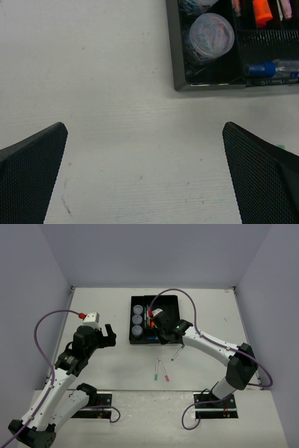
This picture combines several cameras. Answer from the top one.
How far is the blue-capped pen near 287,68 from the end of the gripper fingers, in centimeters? 31.9
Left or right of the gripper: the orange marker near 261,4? right
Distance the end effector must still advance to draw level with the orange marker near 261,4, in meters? 0.281
